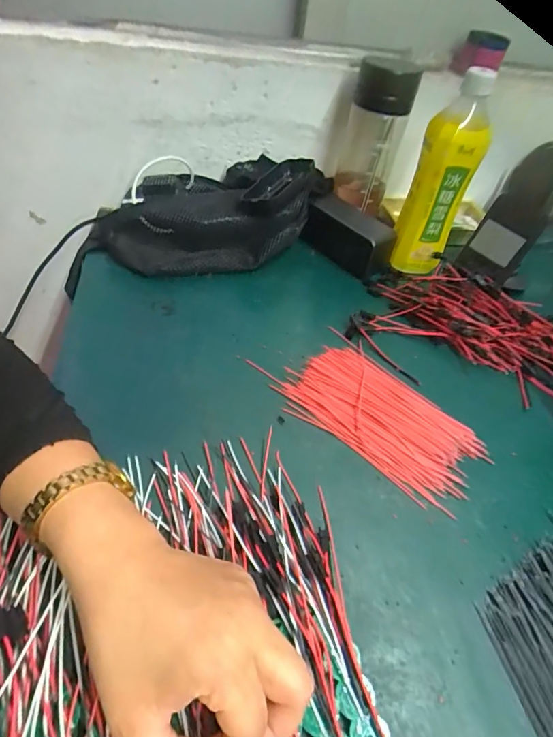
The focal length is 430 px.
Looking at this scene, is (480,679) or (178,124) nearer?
(480,679)

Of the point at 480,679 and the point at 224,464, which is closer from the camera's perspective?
the point at 480,679

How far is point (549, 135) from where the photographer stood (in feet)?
1.965

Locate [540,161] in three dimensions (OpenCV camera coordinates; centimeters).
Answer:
(38.6, -30.3, 62.7)

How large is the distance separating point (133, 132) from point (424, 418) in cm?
50.4

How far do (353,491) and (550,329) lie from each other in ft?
0.990

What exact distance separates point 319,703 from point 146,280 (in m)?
0.430

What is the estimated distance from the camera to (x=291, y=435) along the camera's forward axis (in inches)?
14.32

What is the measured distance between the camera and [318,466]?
0.347m

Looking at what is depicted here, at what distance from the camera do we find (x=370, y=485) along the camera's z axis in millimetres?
339

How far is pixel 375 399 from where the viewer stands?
38.8 centimetres

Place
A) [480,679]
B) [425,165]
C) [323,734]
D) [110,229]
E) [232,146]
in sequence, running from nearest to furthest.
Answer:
[323,734] → [480,679] → [425,165] → [110,229] → [232,146]

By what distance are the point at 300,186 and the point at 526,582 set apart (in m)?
0.450

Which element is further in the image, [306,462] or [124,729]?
[306,462]

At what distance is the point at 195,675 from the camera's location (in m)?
0.180

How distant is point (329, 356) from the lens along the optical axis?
16.39 inches

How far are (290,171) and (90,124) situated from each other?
260 mm

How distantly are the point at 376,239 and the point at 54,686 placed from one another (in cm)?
48.6

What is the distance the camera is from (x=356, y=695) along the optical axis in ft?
0.783

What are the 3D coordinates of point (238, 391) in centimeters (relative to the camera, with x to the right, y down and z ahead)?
(-3.5, 2.1, 39.2)

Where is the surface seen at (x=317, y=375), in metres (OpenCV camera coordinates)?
(0.039, 0.007, 0.402)

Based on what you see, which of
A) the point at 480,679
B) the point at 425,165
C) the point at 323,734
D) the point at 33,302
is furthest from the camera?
the point at 33,302

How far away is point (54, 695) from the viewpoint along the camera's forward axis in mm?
221
